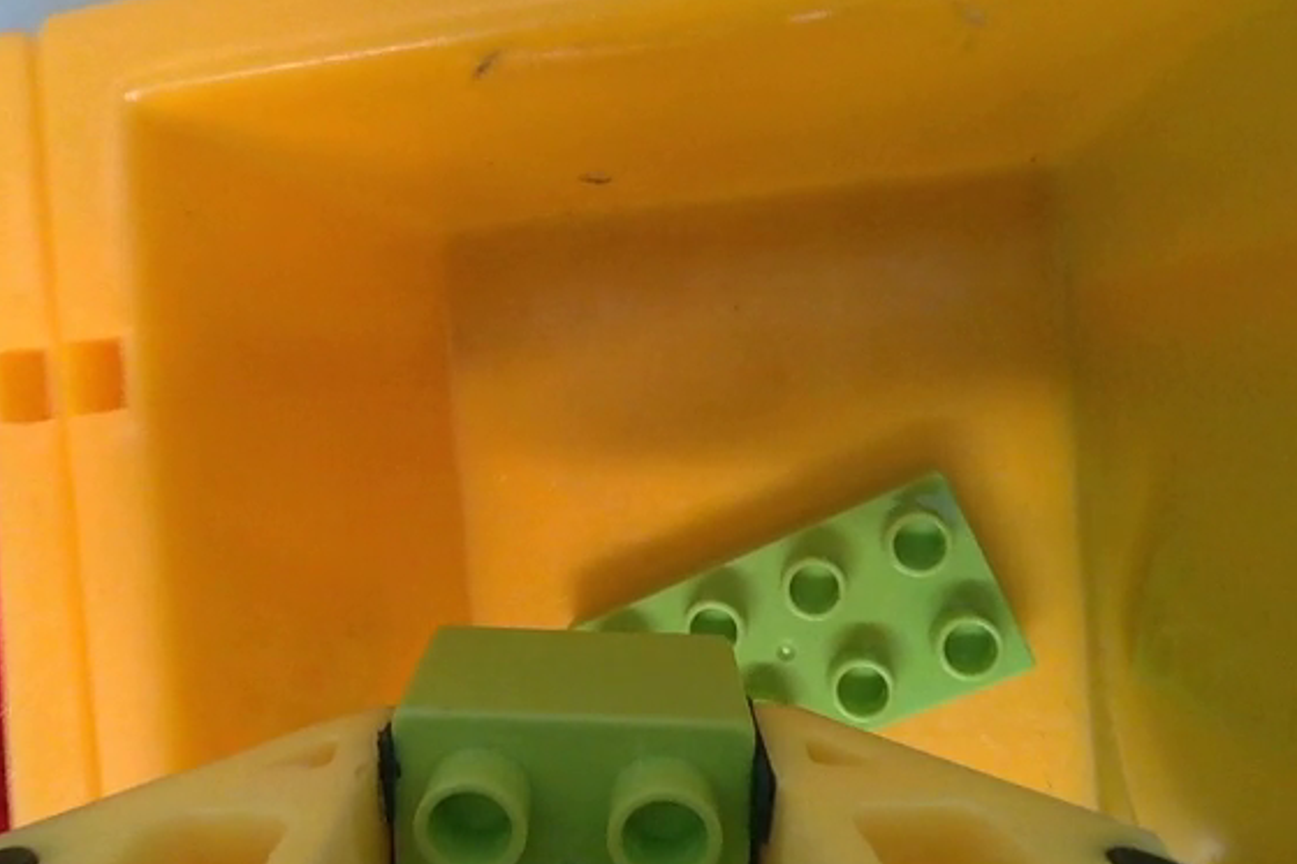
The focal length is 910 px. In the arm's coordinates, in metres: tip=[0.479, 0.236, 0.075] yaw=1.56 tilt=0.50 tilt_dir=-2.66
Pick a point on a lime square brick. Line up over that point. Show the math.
Lime square brick: at (573, 767)
Where the gripper would land: (574, 752)
Error right in the picture ≈ 0.004 m
Error up in the picture ≈ 0.005 m
Picture right, in the arm's axes = (cos(yaw), sin(yaw)) = (cos(1.56), sin(1.56)) = (0.011, 1.000)
Picture up, in the arm's axes = (-sin(yaw), cos(yaw)) = (-1.000, 0.011)
Move = error right × picture right + error up × picture up = 0.004 × (0.011, 1.000) + 0.005 × (-1.000, 0.011) = (-0.005, 0.004) m
Target = tip + move = (0.479, 0.236) + (-0.005, 0.004) = (0.474, 0.240) m
Length of the move = √((-0.005)² + 0.004²) = 0.006 m
Lined up before the move (within 0.02 m)? 0.006 < 0.02, so yes
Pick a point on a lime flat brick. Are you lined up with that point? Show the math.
Lime flat brick: at (823, 608)
Where the gripper would land: (574, 752)
Error right in the picture ≈ 0.026 m
Error up in the picture ≈ 0.004 m
Picture right, in the arm's axes = (cos(yaw), sin(yaw)) = (cos(1.56), sin(1.56)) = (0.011, 1.000)
Picture up, in the arm's axes = (-sin(yaw), cos(yaw)) = (-1.000, 0.011)
Move = error right × picture right + error up × picture up = 0.026 × (0.011, 1.000) + 0.004 × (-1.000, 0.011) = (-0.004, 0.026) m
Target = tip + move = (0.479, 0.236) + (-0.004, 0.026) = (0.475, 0.262) m
Length of the move = √((-0.004)² + 0.026²) = 0.026 m
Lined up (within 0.02 m)? 0.026 ≥ 0.02, so no
